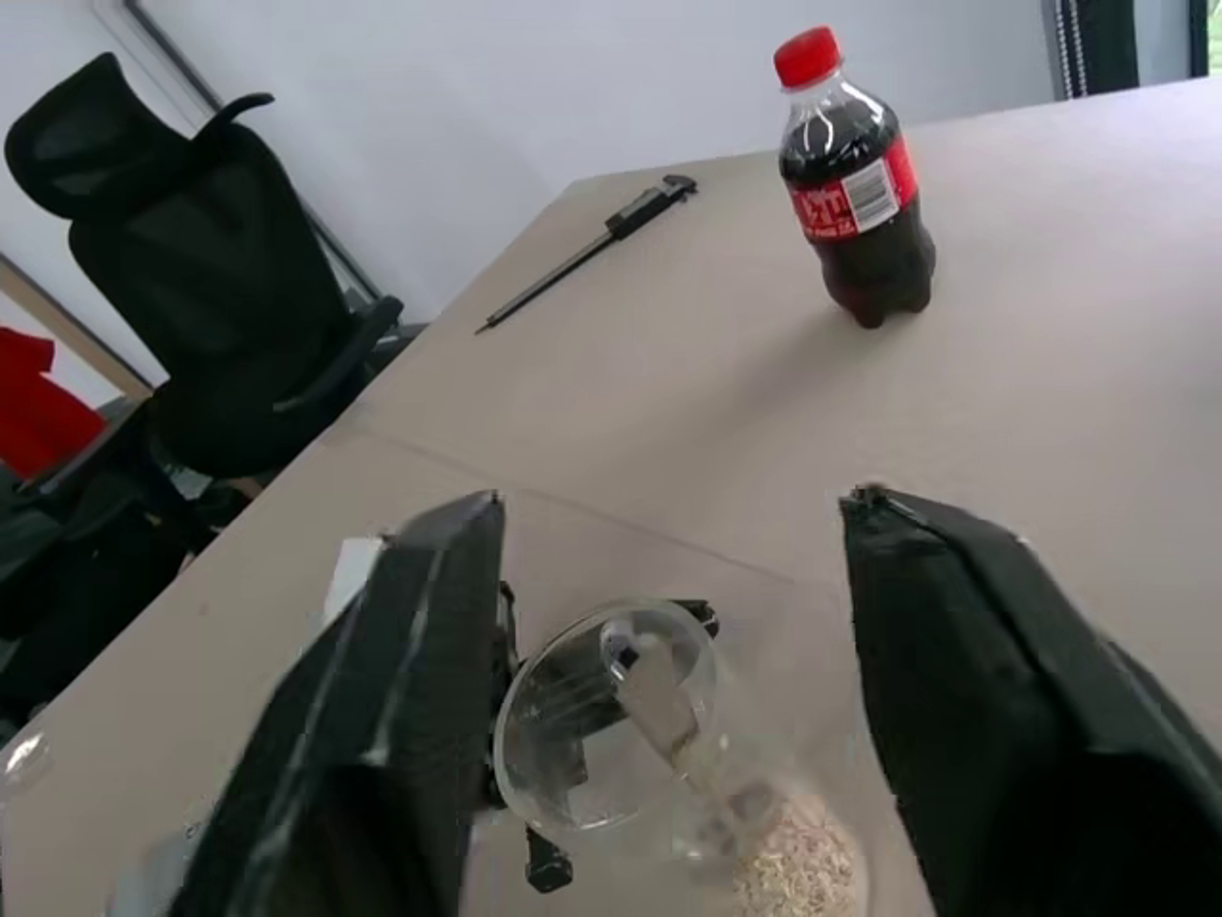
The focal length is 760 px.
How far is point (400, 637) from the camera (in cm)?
6.5
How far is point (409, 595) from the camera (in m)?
0.069
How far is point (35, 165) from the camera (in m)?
1.006
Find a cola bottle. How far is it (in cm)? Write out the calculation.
Location: (846, 170)
Endpoints: (790, 195), (908, 156)
Size in pixels = √((908 − 790)² + (195 − 156)²) = 124 px
Actual size ≈ 5.7 cm
Distance = focal length × actual size / size in pixels = 760 × 5.7 / 124 = 34.9 cm
